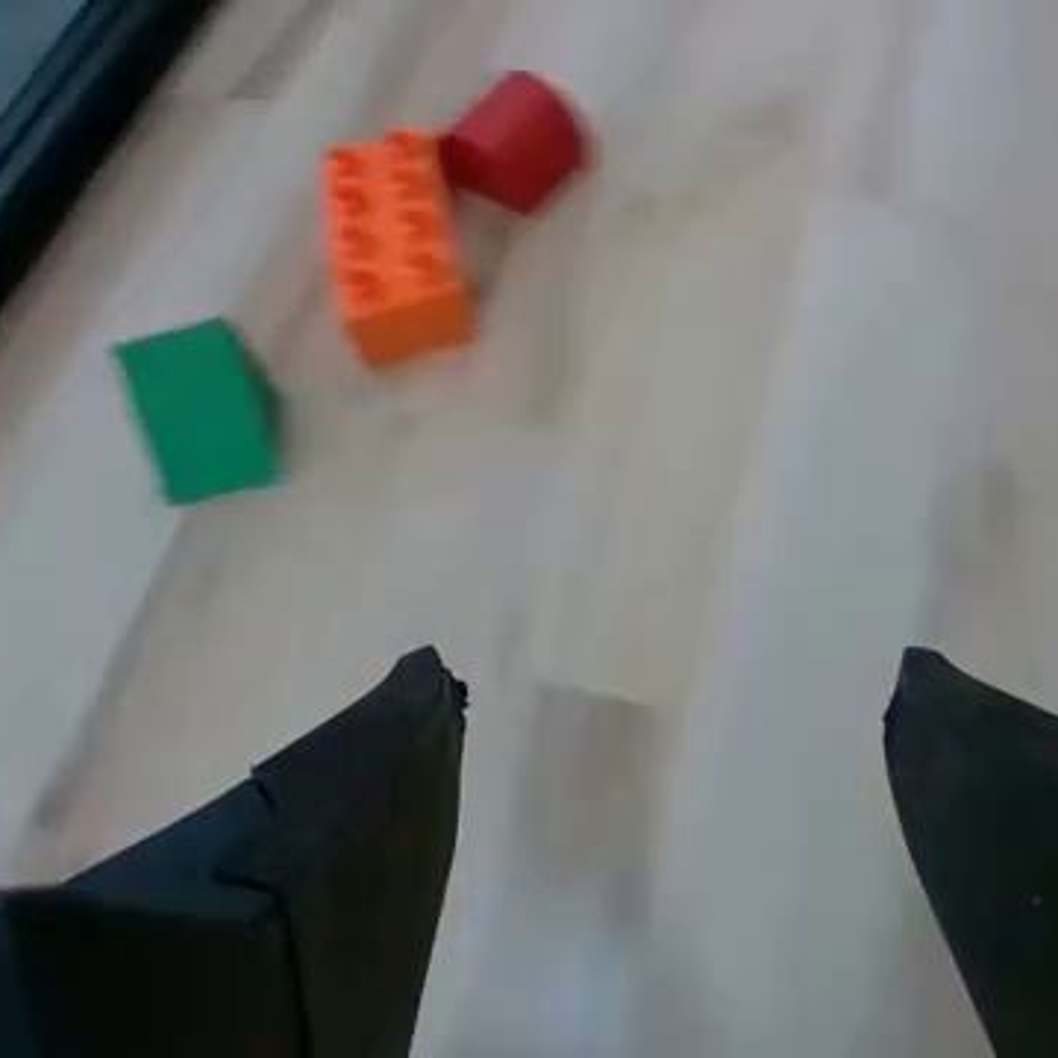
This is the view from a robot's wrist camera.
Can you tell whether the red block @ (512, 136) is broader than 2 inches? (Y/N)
N
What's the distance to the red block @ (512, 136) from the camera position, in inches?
10.2 inches
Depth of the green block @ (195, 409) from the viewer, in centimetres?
23.0 centimetres
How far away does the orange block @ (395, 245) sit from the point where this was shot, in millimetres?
242 millimetres
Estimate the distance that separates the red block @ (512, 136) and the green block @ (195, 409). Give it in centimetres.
11.2 centimetres
